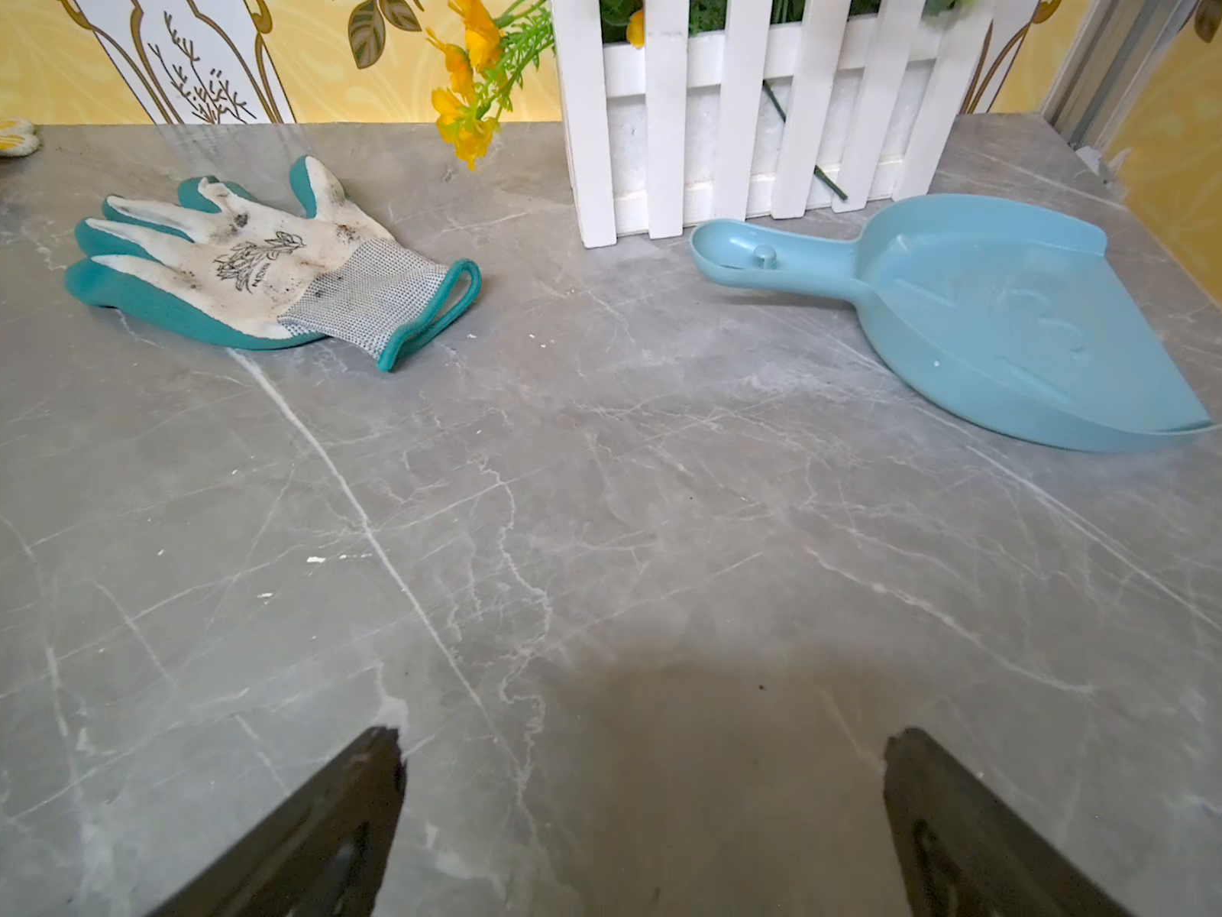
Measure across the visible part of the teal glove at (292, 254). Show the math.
Physical size ≈ 21.3 cm
Opposite edges: (82, 222), (479, 284)
Apparent size = √((479 − 82)² + (284 − 222)²) = 402 px
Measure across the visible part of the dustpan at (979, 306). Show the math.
Physical size ≈ 20.7 cm
Opposite edges: (723, 220), (1180, 373)
Apparent size = √((1180 − 723)² + (373 − 220)²) = 482 px
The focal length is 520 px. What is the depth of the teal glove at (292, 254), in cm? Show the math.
Depth = focal length × physical size ÷ apparent size = 520 × 21.3 ÷ 402 = 27.6 cm
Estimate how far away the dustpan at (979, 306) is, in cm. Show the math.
Depth = focal length × physical size ÷ apparent size = 520 × 20.7 ÷ 482 = 22.3 cm
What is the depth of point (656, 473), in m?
0.200
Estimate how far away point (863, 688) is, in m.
0.153
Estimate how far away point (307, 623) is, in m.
0.169
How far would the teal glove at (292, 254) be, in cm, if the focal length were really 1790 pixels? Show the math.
Depth = focal length × physical size ÷ apparent size = 1790 × 21.3 ÷ 402 = 94.8 cm
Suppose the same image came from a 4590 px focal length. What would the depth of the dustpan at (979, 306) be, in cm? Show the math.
Depth = focal length × physical size ÷ apparent size = 4590 × 20.7 ÷ 482 = 197.1 cm
